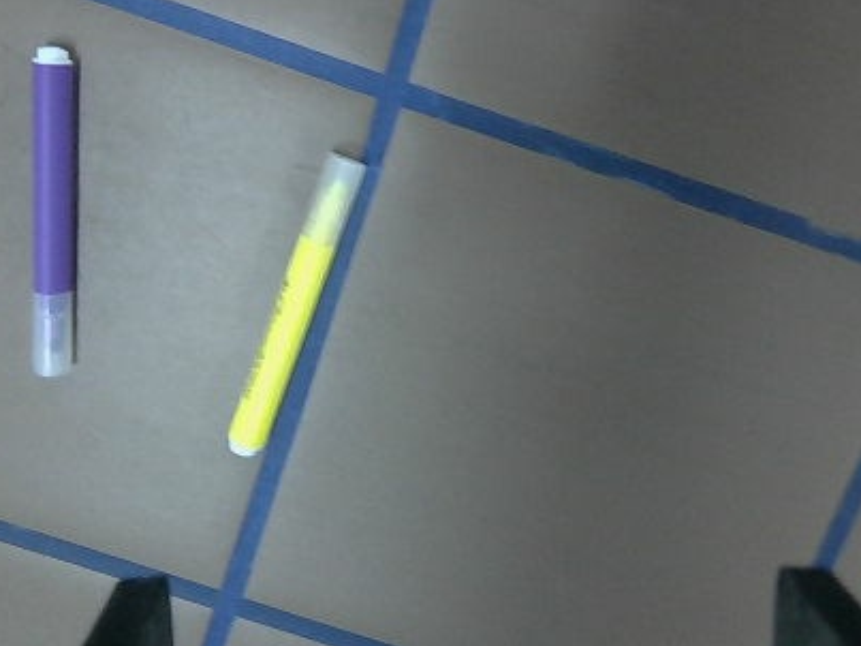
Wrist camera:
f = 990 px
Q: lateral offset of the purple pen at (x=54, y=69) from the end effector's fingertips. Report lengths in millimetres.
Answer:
left by 133 mm
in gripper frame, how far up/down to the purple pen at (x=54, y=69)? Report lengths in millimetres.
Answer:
up by 97 mm
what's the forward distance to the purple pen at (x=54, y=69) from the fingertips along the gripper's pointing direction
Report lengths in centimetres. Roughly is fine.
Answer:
20 cm
